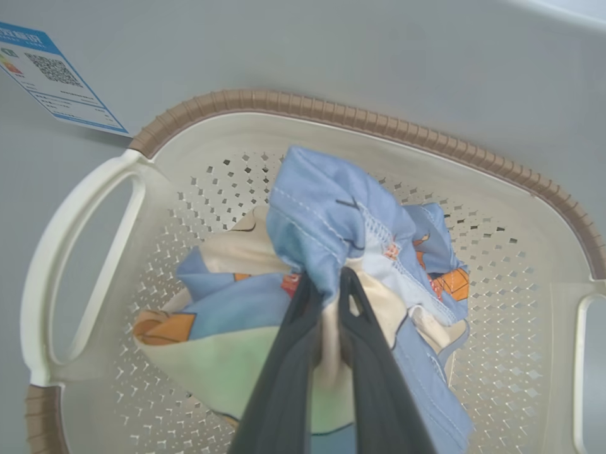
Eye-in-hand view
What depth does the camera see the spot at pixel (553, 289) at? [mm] 199 millimeters
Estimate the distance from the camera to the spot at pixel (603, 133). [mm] 147 millimeters
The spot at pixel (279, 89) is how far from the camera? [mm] 166 millimeters
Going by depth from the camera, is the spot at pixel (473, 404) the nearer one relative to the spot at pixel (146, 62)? no
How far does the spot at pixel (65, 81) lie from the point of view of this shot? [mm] 194 millimeters
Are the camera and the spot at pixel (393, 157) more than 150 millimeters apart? yes
